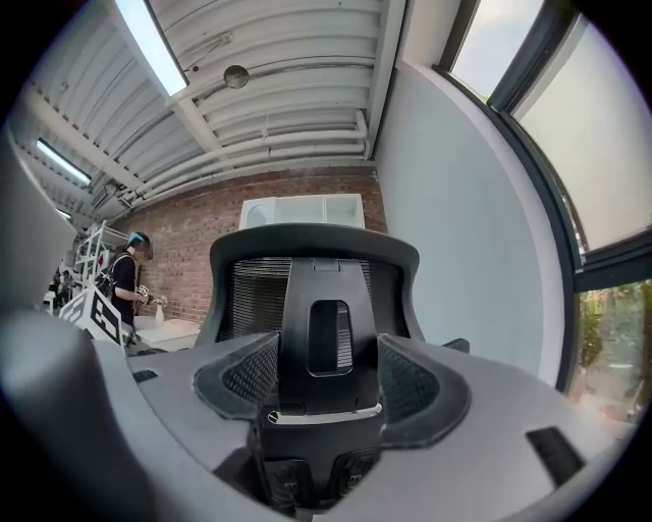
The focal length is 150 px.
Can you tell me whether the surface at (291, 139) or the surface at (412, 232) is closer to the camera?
the surface at (412, 232)
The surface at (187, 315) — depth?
about 135cm
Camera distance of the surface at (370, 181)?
about 162cm
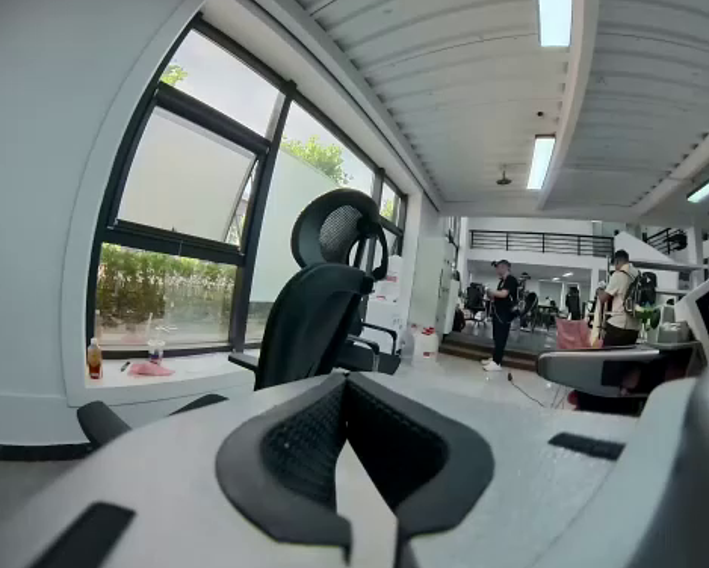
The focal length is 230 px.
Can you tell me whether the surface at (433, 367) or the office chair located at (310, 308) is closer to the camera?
the office chair located at (310, 308)
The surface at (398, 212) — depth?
about 365cm
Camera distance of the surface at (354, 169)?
about 256cm
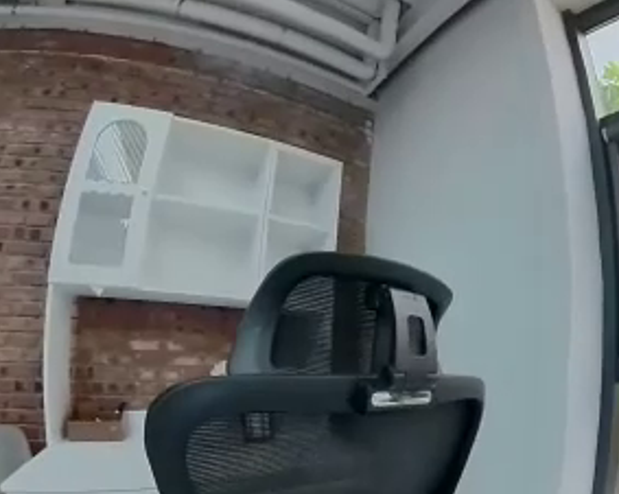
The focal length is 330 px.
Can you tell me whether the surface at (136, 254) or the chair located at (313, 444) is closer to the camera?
the chair located at (313, 444)
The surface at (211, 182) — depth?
about 153cm
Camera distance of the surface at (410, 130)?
about 170cm
